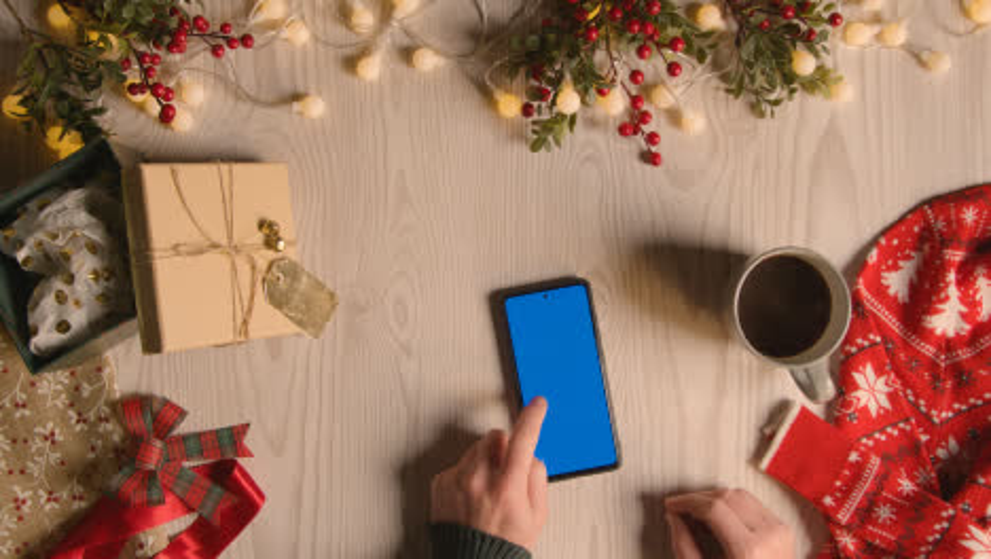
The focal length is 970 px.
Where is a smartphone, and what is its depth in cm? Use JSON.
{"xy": [562, 373], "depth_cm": 79.2}
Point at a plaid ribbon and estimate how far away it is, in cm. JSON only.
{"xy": [172, 456], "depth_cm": 75.3}
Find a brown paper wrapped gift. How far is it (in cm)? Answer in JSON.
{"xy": [206, 253], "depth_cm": 67.9}
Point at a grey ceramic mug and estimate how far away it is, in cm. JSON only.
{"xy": [829, 339], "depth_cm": 72.8}
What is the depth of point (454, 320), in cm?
78.9
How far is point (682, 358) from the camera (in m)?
0.811
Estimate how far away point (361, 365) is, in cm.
78.1
